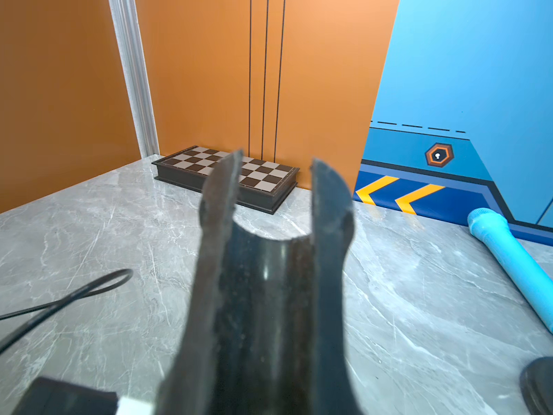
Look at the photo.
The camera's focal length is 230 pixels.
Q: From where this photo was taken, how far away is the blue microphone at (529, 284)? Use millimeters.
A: 298 millimetres.
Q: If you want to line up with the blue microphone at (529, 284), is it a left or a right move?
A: Right.
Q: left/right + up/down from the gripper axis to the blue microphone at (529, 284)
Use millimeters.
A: 340 millimetres right, 132 millimetres down.
